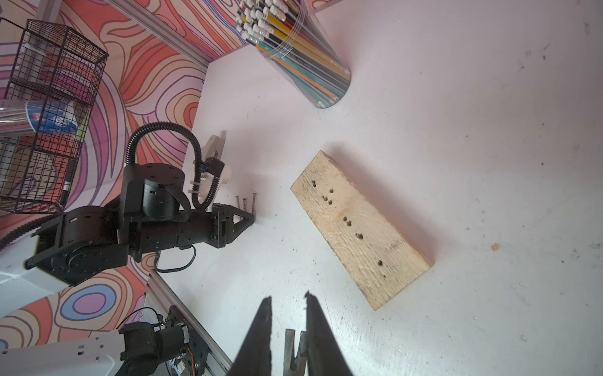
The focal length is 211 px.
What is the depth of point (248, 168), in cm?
50.5
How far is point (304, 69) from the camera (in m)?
0.314
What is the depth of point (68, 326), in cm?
59.2
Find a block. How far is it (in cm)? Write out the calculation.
Location: (358, 226)
Endpoints: (299, 177), (405, 288)
Apparent size = sqrt((405 - 299)^2 + (288 - 177)^2) = 153 px
Actual size ≈ 20.1 cm
Depth = focal length * actual size / apparent size = 211 * 20.1 / 153 = 27.7 cm
